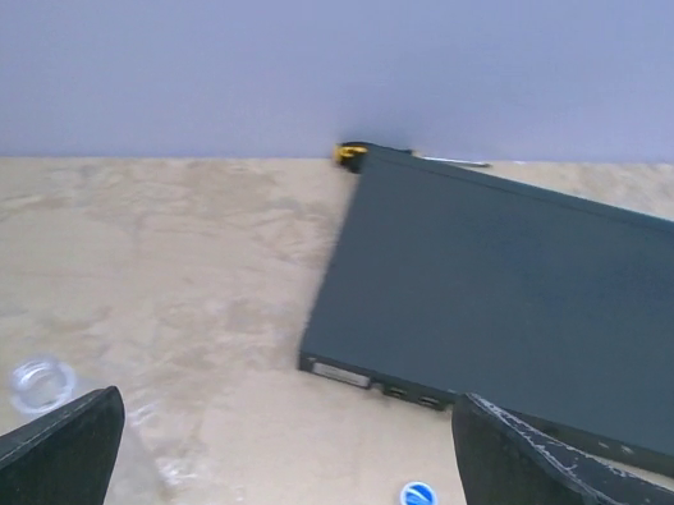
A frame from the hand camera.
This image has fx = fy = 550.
Turned upside down, would this picture show the loose cap @ (417, 500) on the gripper's left?
1) yes
2) no
1)

Which would a lidar pulse from the camera bounce back from later: the uncapped bottle @ (46, 385) or the loose cap @ (417, 500)?
1) the loose cap
2) the uncapped bottle
1)

If the gripper moved right, as seen from its wrist camera, would that carry it toward the loose cap @ (417, 500)?
1) no
2) yes
2)

Which statement about distance from the camera is false: the uncapped bottle @ (46, 385) is nearer or the loose cap @ (417, 500) is nearer?
1) the uncapped bottle is nearer
2) the loose cap is nearer
2)

If I add a logo on one half, which half keeps it off the uncapped bottle @ (46, 385), left or right?
1) left
2) right
2)

